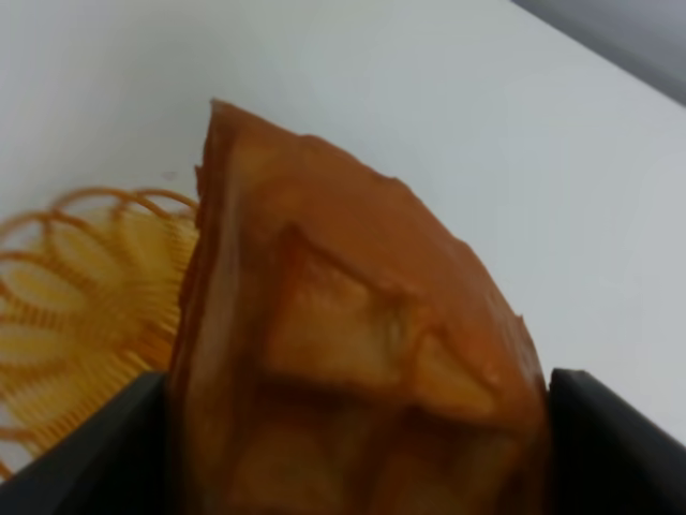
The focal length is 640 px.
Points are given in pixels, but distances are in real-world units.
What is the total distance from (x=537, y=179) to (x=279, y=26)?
0.480ft

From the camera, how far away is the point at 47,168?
289 mm

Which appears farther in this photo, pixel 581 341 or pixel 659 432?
pixel 581 341

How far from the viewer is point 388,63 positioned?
1.050 ft

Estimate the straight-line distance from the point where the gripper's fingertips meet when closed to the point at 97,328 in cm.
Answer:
16.6

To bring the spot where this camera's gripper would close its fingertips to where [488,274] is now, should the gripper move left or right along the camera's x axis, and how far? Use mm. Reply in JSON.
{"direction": "right", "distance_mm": 63}

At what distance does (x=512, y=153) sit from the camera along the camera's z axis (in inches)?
12.39

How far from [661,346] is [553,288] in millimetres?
55

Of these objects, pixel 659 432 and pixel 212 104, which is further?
pixel 212 104

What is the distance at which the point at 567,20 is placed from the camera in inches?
13.92

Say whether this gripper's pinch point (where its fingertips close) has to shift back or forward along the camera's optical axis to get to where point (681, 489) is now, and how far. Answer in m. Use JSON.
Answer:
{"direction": "back", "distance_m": 0.028}

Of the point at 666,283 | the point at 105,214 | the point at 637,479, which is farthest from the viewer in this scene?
the point at 666,283

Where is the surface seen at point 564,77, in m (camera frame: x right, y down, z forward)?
(0.113, -0.093, 0.328)

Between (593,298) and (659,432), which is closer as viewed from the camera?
(659,432)

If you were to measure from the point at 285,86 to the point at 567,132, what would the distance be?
14.0 centimetres

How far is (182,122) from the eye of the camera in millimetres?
301

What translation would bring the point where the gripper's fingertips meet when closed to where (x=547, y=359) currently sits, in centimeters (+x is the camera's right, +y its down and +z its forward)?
(8.8, 1.3, 17.1)

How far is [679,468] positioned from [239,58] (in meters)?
0.268

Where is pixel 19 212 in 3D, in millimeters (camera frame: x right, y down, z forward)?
(-138, -21, 282)

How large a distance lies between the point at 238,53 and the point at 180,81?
3.1 cm

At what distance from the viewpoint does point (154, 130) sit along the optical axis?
0.980ft

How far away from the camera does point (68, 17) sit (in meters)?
0.308

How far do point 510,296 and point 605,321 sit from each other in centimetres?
4.5

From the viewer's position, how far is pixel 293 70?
0.314m

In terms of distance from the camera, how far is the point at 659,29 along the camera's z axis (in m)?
0.330

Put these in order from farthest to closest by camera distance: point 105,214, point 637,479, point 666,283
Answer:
point 666,283
point 105,214
point 637,479

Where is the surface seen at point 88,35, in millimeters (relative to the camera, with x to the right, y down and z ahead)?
(-118, -106, 307)
